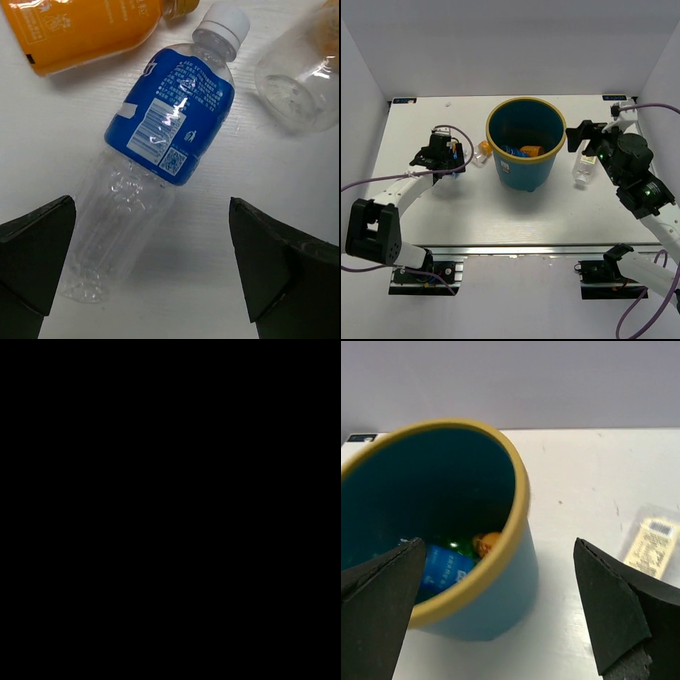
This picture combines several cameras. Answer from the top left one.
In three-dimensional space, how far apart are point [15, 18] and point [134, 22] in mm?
63 millimetres
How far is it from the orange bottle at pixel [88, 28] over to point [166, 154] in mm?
82 millimetres
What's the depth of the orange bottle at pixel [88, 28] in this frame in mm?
152 millimetres
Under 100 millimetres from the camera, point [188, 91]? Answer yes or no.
No
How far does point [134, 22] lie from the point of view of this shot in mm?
162 millimetres
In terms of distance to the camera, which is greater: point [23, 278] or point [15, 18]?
Point [15, 18]
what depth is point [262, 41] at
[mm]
209 millimetres
